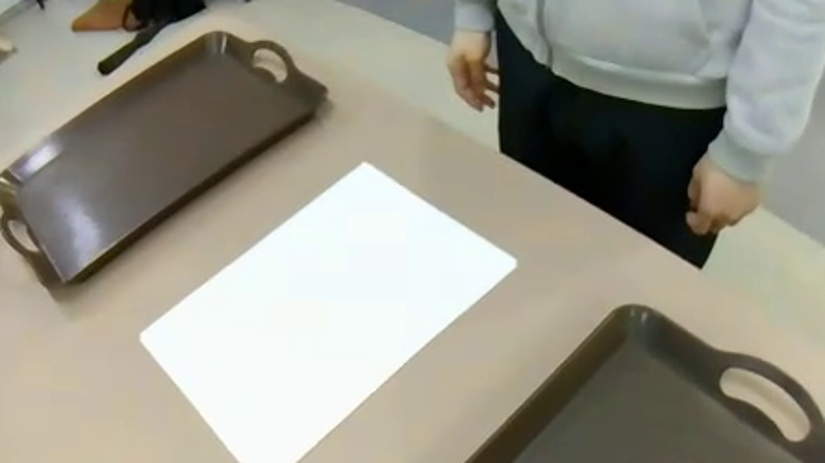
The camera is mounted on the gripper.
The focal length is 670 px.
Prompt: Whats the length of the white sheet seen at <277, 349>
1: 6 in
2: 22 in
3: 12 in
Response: 3

